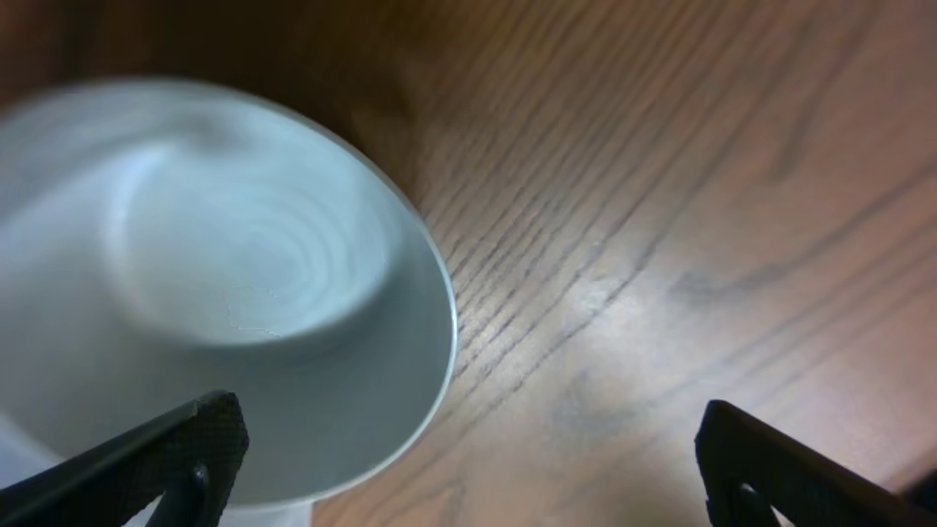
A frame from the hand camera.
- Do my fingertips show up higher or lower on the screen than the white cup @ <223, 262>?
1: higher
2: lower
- 2
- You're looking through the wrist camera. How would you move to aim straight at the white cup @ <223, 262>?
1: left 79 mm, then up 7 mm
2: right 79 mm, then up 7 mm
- 1
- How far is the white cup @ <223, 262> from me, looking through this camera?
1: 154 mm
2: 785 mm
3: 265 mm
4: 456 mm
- 1
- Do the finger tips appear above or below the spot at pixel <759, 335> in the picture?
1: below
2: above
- 1
